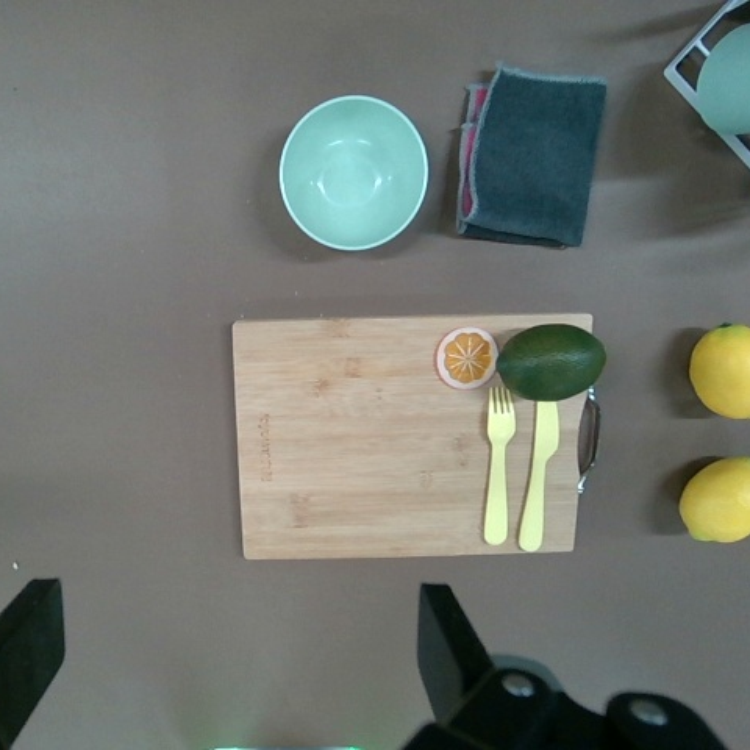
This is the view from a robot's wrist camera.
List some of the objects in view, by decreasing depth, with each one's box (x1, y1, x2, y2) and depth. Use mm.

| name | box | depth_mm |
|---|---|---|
| wooden cutting board | [233, 314, 592, 559] | 573 |
| yellow knife | [519, 402, 559, 552] | 567 |
| yellow fork | [484, 386, 516, 545] | 556 |
| orange slice | [436, 327, 498, 389] | 550 |
| mint green bowl | [280, 95, 428, 250] | 524 |
| dark teal cloth | [458, 66, 606, 247] | 512 |
| green avocado | [497, 323, 606, 402] | 497 |

